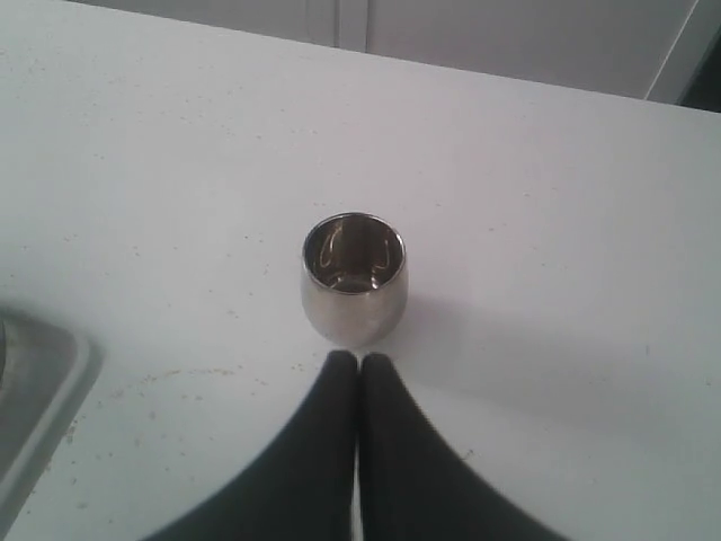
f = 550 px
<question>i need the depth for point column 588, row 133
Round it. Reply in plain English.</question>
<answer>I'd say 57 cm.</answer>
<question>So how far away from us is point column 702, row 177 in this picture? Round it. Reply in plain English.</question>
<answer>Around 53 cm.</answer>
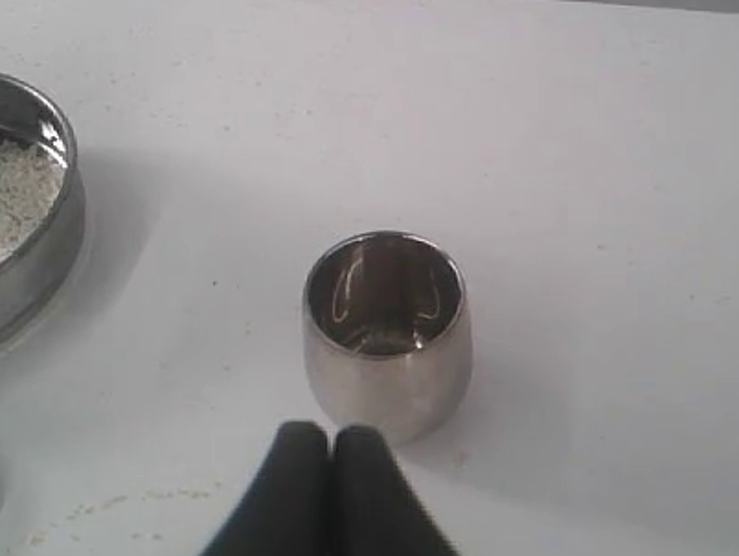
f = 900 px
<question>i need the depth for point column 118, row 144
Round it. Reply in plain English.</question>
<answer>I'd say 57 cm.</answer>
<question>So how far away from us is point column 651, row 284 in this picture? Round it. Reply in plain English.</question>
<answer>Around 48 cm.</answer>
